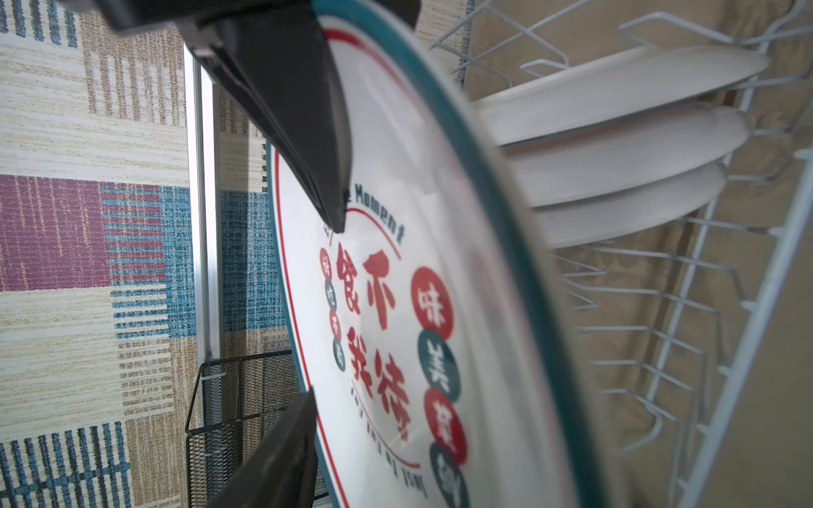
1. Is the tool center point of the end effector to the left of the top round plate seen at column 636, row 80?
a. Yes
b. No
a
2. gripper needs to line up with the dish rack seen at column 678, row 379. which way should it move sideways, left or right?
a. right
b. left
a
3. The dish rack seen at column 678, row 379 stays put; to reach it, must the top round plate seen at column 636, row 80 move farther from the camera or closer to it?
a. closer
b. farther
b
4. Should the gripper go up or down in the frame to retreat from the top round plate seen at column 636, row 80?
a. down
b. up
a
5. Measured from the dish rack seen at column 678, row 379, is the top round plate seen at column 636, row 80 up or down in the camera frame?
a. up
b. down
a
